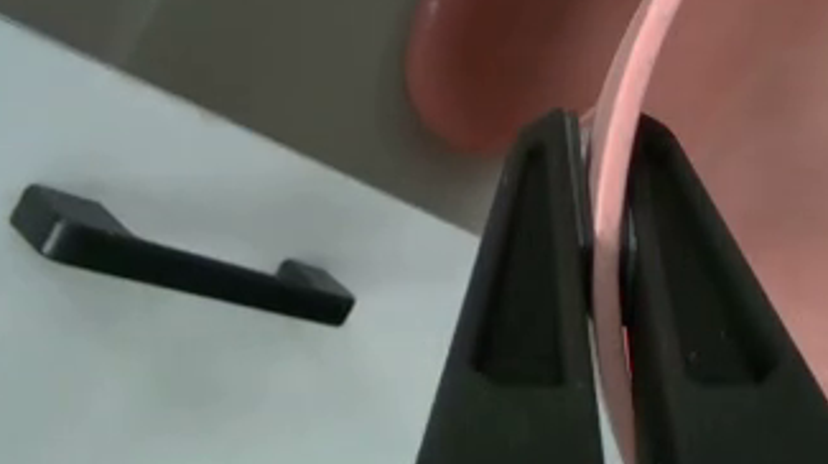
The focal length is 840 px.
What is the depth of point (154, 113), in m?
0.238
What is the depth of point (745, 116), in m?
0.162
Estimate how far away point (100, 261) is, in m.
0.218
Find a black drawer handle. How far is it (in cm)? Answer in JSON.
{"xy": [75, 233], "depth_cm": 21.2}
